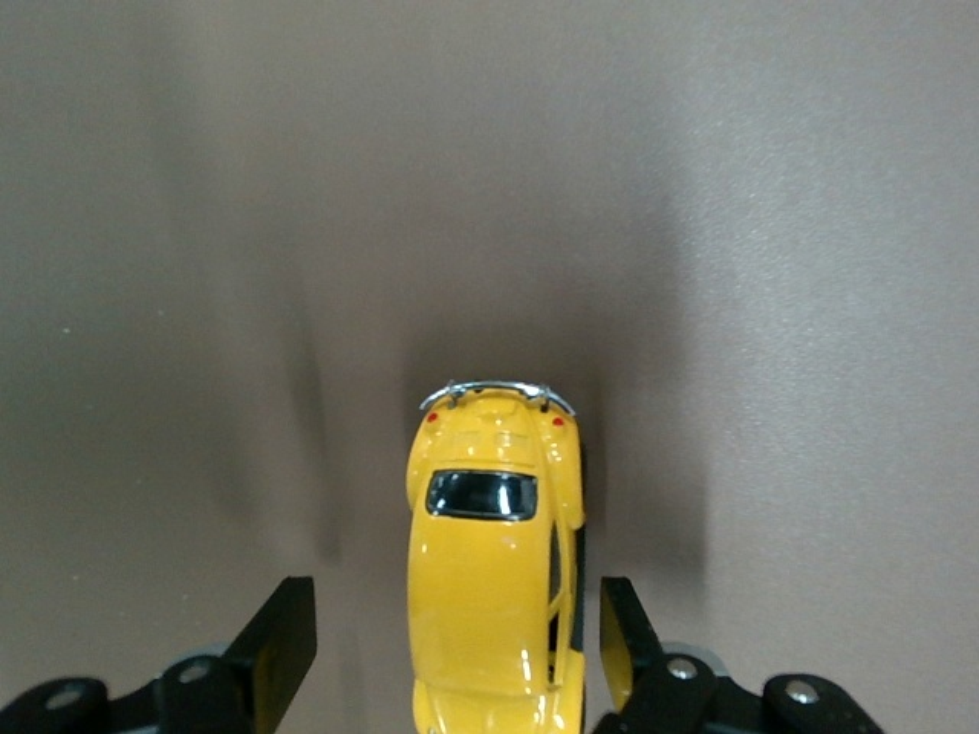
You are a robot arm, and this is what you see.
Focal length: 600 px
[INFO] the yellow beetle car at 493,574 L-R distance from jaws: right: 0.010m
